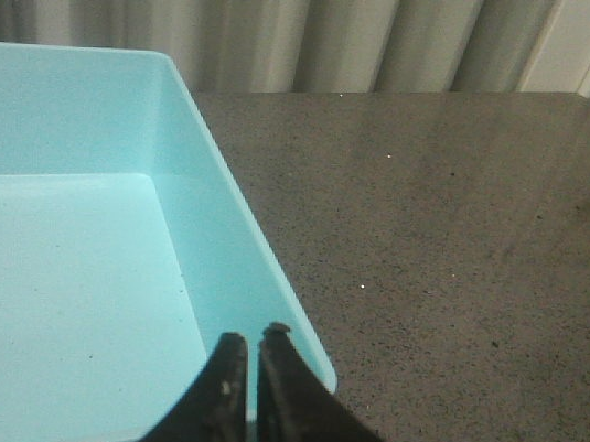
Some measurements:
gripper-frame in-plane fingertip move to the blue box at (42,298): Left by 12 centimetres / down by 7 centimetres.
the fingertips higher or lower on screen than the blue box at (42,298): Lower.
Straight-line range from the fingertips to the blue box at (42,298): 24 centimetres.
